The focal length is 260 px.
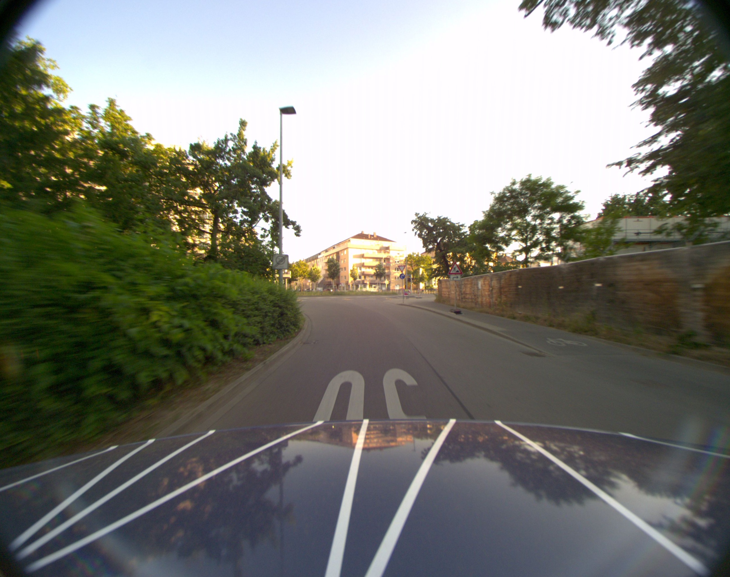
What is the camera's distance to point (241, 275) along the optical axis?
30.5 ft

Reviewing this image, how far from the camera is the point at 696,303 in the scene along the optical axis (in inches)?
212

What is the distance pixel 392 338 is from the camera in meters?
8.52

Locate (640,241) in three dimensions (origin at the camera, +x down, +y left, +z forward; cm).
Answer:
(-515, -2806, 2628)

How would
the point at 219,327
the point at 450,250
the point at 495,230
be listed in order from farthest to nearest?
the point at 450,250 > the point at 495,230 > the point at 219,327

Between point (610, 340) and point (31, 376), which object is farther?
point (610, 340)

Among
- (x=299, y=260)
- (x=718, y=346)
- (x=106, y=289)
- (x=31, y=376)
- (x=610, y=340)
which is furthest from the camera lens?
(x=299, y=260)

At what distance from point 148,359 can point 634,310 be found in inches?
404

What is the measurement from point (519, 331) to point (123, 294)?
10516 mm

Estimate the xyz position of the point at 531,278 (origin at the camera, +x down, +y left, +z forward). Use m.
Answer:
(-0.54, -7.15, 11.10)

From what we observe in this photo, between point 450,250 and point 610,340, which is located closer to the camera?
point 610,340

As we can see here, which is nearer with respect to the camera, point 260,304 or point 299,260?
point 260,304

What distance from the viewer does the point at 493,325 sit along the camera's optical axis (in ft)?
34.7

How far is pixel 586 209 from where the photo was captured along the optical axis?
1333 centimetres

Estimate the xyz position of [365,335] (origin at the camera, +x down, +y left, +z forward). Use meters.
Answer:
(1.58, 0.03, 9.16)

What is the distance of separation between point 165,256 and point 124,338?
1978 mm

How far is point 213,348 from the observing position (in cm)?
403

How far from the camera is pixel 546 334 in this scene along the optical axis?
8.69 metres

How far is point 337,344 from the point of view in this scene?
7864 millimetres

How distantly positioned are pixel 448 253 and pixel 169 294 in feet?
74.2

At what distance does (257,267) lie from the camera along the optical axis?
9471 millimetres

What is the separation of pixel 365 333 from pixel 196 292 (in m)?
6.54

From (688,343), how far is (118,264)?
409 inches
